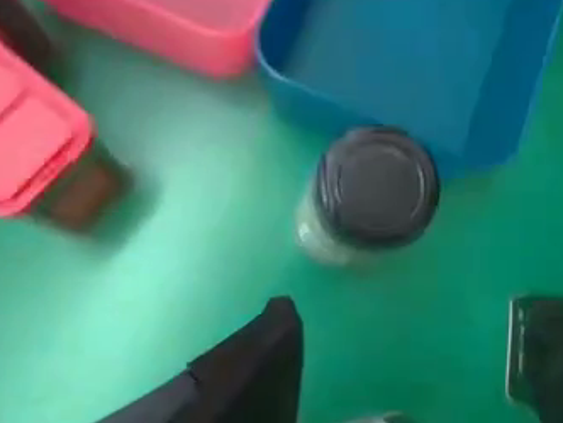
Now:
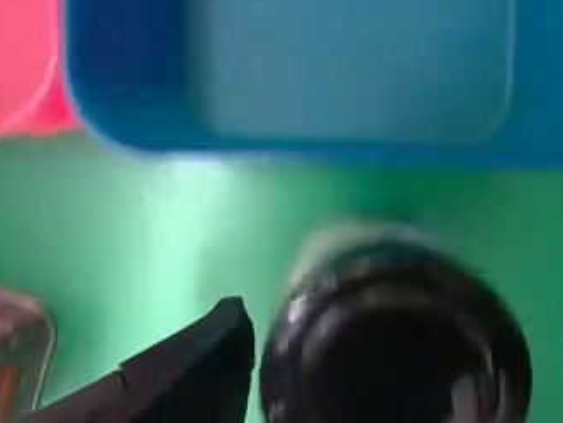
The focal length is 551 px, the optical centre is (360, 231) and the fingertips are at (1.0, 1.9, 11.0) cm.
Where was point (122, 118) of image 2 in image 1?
[270, 51]
